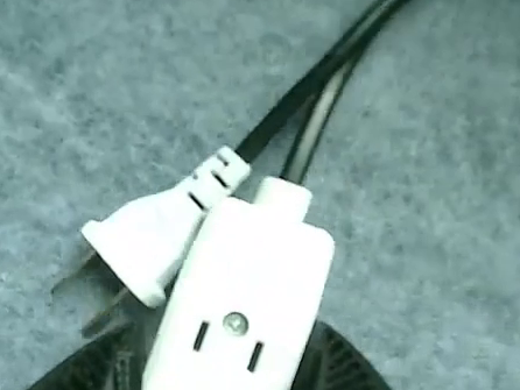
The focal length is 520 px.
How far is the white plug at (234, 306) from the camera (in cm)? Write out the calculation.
Real size ≈ 2.8 cm
Endpoints: (175, 286), (309, 333)
Apparent size = √((309 − 175)² + (333 − 286)²) = 142 px
Depth = focal length × real size / apparent size = 520 × 2.8 / 142 = 10.3 cm
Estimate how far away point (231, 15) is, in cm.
12.8
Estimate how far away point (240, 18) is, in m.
0.128
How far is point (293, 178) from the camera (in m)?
0.119
